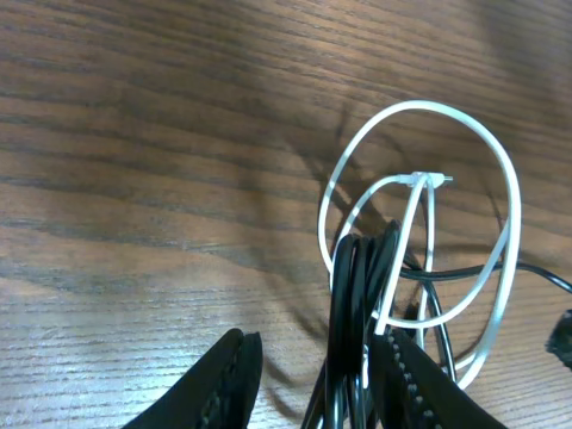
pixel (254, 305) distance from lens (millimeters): 170
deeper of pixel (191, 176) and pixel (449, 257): pixel (449, 257)
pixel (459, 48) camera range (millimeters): 204
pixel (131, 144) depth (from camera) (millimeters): 154
